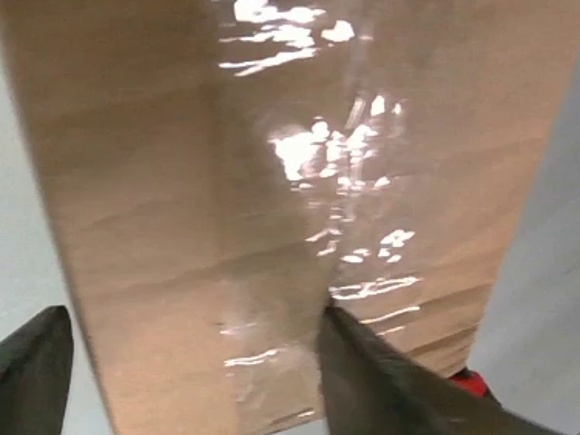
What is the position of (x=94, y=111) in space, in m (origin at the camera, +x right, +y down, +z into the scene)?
(-0.031, -0.017, 0.103)

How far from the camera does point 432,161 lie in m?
0.138

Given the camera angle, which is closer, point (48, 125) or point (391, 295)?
point (48, 125)

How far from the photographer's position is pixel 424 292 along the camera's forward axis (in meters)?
0.167

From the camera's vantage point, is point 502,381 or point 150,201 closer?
point 150,201

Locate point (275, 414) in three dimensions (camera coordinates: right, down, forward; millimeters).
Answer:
(-5, 54, 181)

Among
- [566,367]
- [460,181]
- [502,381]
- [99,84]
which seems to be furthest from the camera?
[566,367]

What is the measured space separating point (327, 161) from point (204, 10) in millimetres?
40

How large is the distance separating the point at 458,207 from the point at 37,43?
0.096 meters

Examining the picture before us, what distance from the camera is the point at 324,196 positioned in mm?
133

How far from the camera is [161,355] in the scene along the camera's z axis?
0.484 feet

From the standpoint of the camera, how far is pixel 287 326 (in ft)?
0.511

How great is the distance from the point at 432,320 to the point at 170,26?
109mm

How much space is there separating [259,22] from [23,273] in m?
0.187

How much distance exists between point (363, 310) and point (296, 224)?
0.121 ft

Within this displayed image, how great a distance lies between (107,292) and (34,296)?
0.497 ft

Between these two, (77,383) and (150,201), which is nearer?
(150,201)

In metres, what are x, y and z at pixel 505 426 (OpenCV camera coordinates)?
(0.026, 0.026, 0.085)

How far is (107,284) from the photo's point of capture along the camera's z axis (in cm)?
12.6

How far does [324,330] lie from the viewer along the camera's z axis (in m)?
0.138

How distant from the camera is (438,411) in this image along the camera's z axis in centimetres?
8.9

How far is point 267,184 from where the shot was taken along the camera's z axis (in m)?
0.125

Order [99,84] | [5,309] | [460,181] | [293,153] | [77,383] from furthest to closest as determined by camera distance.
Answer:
[77,383] > [5,309] > [460,181] > [293,153] > [99,84]
